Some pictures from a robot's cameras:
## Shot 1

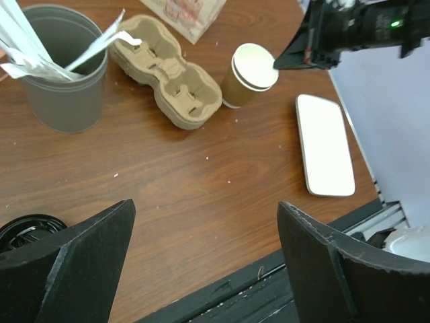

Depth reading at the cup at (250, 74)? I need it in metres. About 0.457 metres
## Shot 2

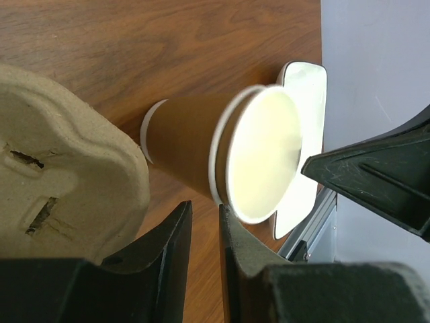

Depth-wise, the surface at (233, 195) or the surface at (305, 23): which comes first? The surface at (233, 195)
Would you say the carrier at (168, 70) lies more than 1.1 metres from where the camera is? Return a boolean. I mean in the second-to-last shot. False
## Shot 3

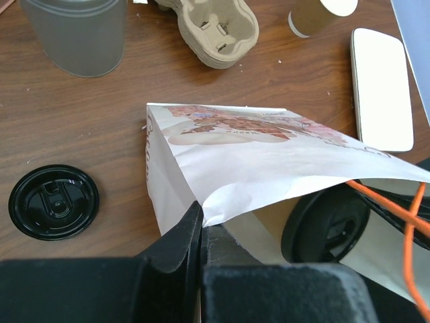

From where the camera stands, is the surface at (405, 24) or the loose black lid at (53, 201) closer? The loose black lid at (53, 201)
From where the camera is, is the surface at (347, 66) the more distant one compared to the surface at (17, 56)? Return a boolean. True
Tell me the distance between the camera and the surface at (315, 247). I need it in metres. About 0.188 metres
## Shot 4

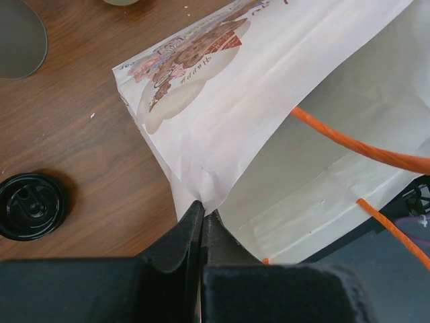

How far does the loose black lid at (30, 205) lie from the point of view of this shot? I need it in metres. About 0.357 metres
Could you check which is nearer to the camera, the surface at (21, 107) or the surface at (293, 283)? The surface at (293, 283)
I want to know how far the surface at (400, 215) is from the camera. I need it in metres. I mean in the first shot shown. About 0.728 metres
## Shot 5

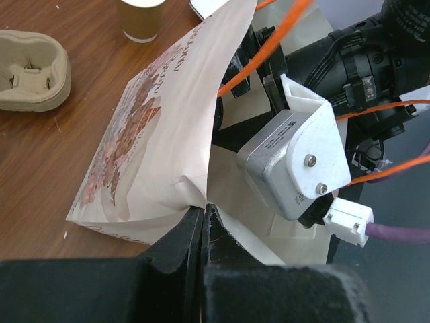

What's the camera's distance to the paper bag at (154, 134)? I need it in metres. About 0.171 metres
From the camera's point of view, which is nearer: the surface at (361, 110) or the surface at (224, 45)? The surface at (224, 45)
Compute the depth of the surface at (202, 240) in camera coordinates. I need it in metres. About 0.092 metres
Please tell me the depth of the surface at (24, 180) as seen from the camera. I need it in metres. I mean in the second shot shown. About 0.132 metres
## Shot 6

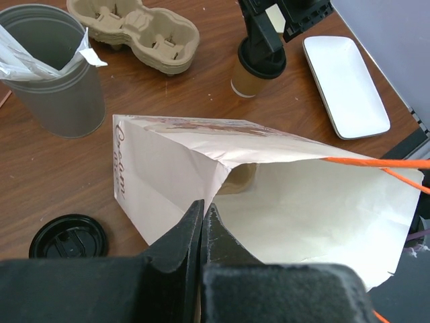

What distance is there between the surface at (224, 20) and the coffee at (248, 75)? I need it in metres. About 0.212 metres
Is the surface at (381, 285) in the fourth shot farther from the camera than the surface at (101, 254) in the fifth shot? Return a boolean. True
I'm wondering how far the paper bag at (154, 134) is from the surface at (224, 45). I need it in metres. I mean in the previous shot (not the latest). About 0.070 metres
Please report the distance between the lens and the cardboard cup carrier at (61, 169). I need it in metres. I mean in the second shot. About 0.141 metres
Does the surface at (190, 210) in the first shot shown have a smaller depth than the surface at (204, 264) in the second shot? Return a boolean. False
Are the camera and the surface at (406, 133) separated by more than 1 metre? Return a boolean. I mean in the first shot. False
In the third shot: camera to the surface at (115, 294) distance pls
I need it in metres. About 0.031 metres
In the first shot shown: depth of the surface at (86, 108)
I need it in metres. About 0.374 metres
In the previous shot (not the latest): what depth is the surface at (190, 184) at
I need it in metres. About 0.126 metres
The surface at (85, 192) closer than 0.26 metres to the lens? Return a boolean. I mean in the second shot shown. True
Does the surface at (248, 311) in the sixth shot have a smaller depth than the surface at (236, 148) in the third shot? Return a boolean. True
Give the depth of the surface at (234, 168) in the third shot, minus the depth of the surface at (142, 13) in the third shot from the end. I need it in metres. -0.215 metres
